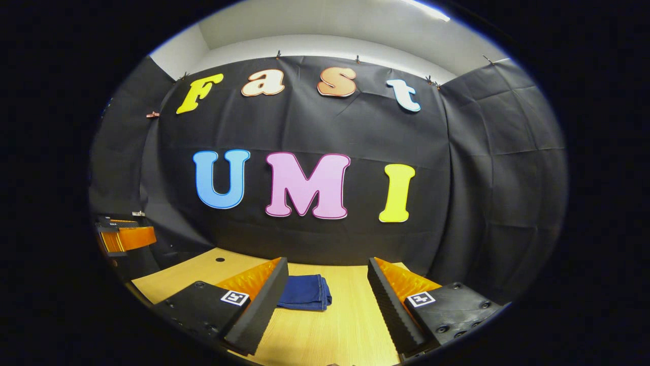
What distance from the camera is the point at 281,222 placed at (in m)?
0.70

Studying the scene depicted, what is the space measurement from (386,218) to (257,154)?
687 millimetres

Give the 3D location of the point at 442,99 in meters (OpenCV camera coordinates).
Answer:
(0.788, -0.667, 0.730)

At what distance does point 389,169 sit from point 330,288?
654mm

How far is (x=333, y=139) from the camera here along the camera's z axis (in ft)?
2.28

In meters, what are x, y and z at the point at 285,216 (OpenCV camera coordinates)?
(-0.183, 0.152, 0.703)

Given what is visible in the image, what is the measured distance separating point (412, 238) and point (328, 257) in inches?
17.74

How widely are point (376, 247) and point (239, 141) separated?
0.89 metres

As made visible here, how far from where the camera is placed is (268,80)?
66.7 cm

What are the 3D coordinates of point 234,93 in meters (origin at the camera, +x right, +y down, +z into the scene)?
(-0.502, -0.582, 0.644)

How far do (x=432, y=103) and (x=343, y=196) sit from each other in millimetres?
868

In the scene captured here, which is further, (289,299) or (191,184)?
(191,184)

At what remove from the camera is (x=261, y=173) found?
2.258 ft

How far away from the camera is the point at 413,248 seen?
0.73 metres

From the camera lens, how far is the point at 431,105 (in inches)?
28.58

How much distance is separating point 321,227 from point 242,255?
1.642 feet

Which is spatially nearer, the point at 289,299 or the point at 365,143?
the point at 289,299

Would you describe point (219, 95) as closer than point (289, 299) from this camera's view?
No

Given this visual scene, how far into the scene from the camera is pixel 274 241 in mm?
720

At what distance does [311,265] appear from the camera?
745mm

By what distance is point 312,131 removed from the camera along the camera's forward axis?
0.69 metres
